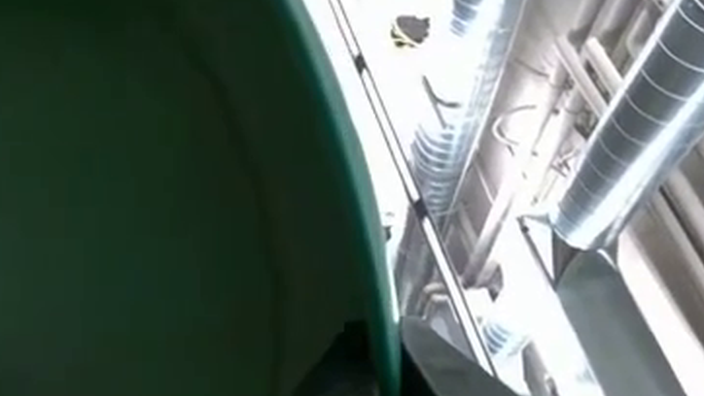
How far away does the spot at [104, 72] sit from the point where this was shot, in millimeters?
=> It's roughly 137 millimeters from the lens.
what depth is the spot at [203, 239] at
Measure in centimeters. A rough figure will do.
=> Around 14 centimeters.
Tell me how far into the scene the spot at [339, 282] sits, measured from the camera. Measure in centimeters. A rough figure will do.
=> 11 centimeters.
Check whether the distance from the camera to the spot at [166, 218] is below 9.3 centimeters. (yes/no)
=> no
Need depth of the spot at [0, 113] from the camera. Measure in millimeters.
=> About 149 millimeters from the camera.
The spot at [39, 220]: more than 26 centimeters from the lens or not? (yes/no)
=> no
